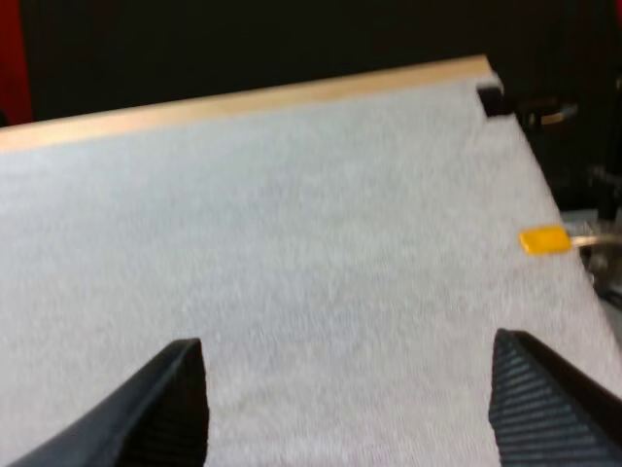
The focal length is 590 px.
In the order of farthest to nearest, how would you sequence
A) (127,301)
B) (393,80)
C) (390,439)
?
(393,80) → (127,301) → (390,439)

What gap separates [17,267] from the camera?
21.46 inches

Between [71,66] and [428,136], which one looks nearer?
[428,136]

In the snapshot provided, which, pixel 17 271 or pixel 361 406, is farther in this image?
pixel 17 271

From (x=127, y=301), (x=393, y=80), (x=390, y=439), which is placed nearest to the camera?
(x=390, y=439)

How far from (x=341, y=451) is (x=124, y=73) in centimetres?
72.1

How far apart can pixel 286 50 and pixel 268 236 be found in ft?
1.434

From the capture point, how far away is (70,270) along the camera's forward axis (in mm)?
525

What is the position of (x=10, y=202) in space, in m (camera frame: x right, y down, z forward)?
(-0.330, -0.043, 0.640)

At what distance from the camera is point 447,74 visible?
2.159 feet

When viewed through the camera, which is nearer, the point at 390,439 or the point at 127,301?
the point at 390,439

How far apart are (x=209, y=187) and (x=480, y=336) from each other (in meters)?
0.312

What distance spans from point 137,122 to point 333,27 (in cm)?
31.7

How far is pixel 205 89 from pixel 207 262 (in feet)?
1.462

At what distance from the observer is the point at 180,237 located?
0.530m

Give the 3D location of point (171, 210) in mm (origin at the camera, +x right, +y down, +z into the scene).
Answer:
(-140, -31, 566)

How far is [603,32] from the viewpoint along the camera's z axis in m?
0.915

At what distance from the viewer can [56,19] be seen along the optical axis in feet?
2.899

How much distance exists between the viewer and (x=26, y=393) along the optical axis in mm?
422

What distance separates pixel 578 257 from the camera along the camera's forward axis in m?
0.426

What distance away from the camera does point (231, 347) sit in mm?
418

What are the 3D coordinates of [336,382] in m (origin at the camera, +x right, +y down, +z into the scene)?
(0.012, 0.090, 0.379)

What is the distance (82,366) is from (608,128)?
93.7 centimetres
